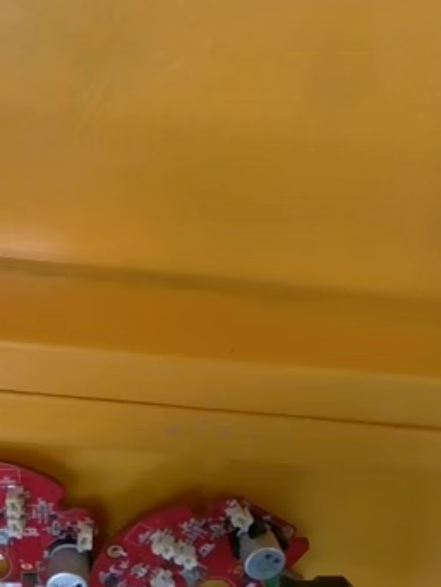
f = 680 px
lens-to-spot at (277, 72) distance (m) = 0.23
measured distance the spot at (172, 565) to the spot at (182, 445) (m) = 0.10
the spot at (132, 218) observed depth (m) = 0.24
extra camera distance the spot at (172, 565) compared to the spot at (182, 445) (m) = 0.07
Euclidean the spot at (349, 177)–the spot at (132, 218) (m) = 0.08
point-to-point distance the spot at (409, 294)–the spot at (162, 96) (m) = 0.12
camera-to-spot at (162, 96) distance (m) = 0.23
